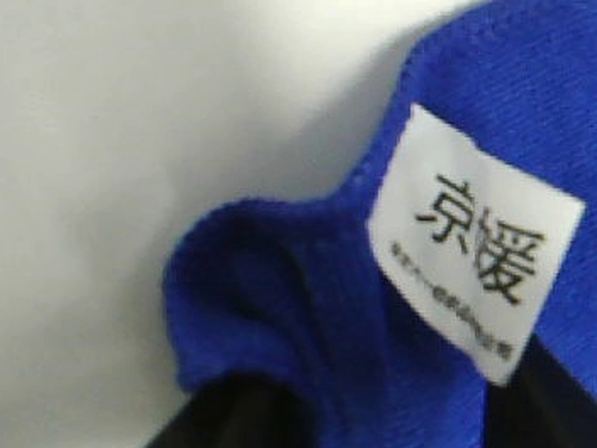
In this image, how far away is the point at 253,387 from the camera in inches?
4.01

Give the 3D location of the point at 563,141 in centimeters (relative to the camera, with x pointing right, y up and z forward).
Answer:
(4.0, 1.2, 12.4)

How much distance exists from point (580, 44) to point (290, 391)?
66mm

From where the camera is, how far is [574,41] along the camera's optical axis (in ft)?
0.396

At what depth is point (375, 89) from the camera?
0.397ft

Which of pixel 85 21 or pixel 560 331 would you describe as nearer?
pixel 85 21

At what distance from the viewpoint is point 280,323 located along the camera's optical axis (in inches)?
4.45

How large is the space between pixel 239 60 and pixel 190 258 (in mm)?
28

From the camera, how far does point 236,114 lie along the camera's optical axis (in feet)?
0.382

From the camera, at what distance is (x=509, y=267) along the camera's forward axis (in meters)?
0.097

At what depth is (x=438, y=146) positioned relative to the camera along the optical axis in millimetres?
108

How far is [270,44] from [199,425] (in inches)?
2.04

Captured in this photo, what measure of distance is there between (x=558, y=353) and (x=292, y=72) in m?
0.064

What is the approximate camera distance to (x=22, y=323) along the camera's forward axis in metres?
0.115

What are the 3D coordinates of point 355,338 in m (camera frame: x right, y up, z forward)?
(0.008, -0.015, 0.114)

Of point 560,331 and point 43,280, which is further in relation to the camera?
point 560,331

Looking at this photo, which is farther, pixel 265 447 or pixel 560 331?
pixel 560 331

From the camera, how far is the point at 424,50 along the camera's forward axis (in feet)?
0.384

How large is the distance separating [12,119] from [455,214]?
57 millimetres

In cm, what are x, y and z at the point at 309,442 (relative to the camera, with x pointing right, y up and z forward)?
(0.2, -2.9, 11.5)

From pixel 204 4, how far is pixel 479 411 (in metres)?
0.071
